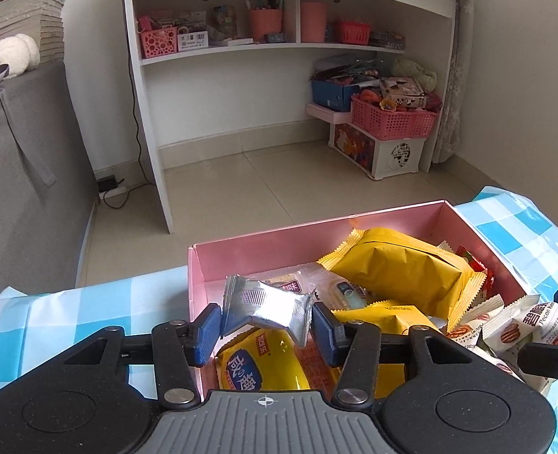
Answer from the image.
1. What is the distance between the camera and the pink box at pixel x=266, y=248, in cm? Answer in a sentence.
The pink box at pixel x=266, y=248 has a depth from the camera of 24cm.
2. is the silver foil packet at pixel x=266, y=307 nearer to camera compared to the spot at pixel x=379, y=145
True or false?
True
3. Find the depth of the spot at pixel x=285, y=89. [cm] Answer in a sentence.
Looking through the camera, the spot at pixel x=285, y=89 is about 109cm away.
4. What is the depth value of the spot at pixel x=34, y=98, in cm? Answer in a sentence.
The camera depth at the spot at pixel x=34, y=98 is 43cm.
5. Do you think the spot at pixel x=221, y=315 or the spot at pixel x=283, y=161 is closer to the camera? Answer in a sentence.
Between the spot at pixel x=221, y=315 and the spot at pixel x=283, y=161, the one closer to the camera is the spot at pixel x=221, y=315.
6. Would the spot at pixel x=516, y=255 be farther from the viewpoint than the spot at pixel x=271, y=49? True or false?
False
